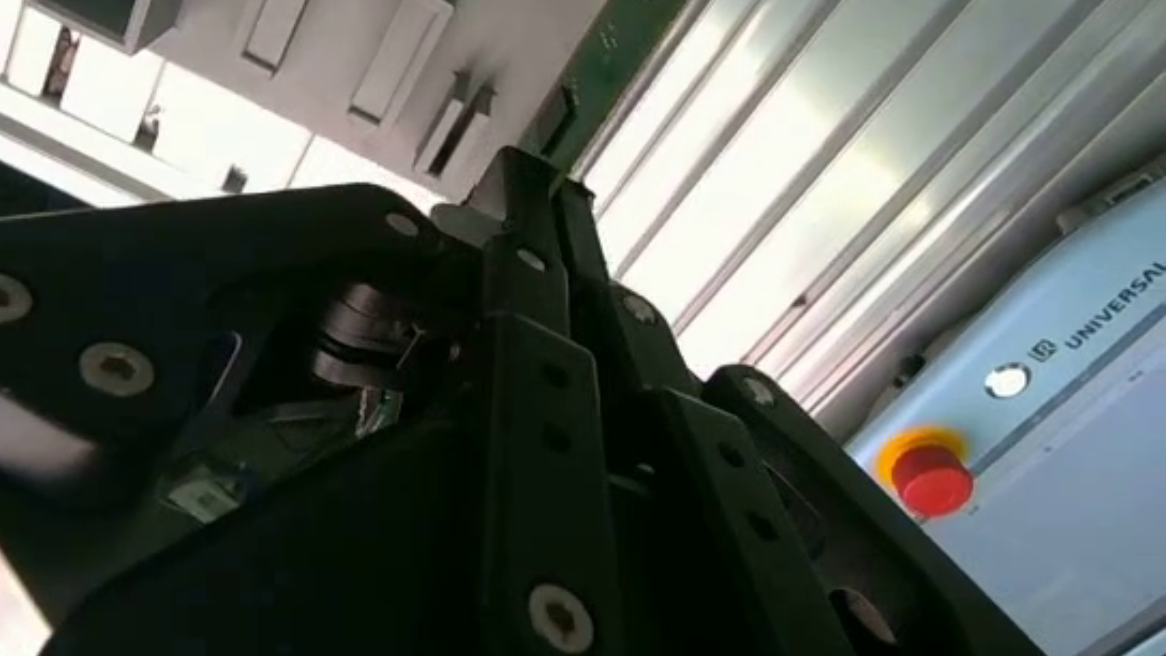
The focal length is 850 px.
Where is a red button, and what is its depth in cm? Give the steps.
Location: (935, 485)
Opposite edges: (909, 451), (954, 511)
Span in the image = sqrt((954 - 909)^2 + (511 - 451)^2) = 75 px
True span: about 3.0 cm
Depth = focal length * true span / span in the image = 850 * 3.0 / 75 = 34.0 cm
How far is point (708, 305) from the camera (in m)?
0.38
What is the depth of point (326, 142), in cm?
34.5
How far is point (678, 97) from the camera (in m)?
0.33
